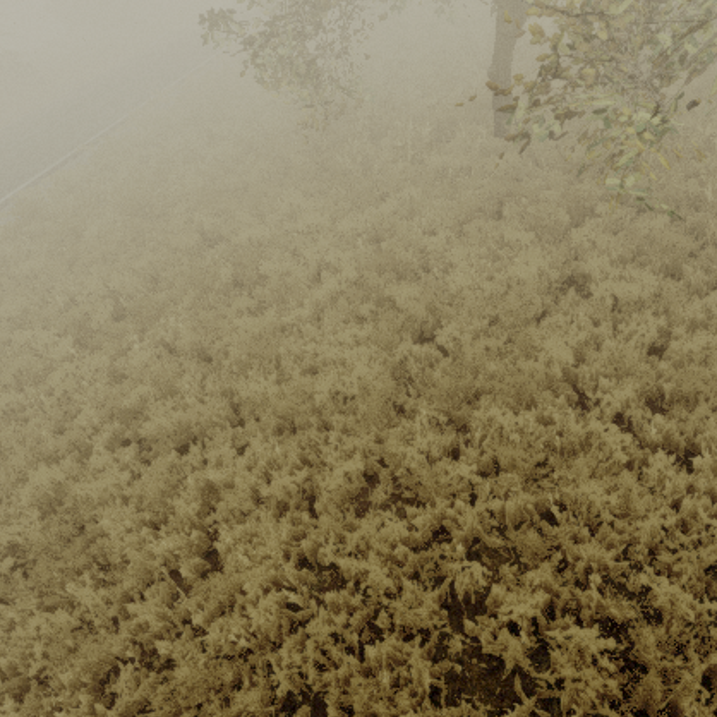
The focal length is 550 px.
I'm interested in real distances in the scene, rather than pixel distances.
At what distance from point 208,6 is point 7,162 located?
29920mm

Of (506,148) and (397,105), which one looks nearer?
(506,148)

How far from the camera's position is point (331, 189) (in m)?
11.5

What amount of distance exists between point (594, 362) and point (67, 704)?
634cm

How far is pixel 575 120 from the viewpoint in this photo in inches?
461

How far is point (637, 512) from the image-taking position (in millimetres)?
5044

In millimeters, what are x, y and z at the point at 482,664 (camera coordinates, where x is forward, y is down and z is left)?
(4702, 2616, -1080)

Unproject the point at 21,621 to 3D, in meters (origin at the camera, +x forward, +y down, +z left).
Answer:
(5.95, 2.71, 3.45)

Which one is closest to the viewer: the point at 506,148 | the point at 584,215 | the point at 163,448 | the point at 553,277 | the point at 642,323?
the point at 642,323

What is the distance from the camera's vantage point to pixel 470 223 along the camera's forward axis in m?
9.05

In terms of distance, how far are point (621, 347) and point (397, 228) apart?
14.8ft

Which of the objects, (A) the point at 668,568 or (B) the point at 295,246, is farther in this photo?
(B) the point at 295,246

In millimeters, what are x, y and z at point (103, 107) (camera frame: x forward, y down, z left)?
(22609, -10174, 10197)

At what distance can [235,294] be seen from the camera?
1000 cm

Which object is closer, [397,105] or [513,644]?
[513,644]

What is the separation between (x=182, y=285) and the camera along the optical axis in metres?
9.89

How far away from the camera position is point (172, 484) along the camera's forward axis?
6.89m

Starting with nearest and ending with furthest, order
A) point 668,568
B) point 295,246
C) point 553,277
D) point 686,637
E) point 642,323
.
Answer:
point 686,637, point 668,568, point 642,323, point 553,277, point 295,246

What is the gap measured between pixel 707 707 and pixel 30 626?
229 inches

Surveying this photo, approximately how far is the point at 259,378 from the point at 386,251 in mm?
3020

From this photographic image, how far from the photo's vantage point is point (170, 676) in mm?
5123

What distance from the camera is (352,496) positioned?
20.8 ft
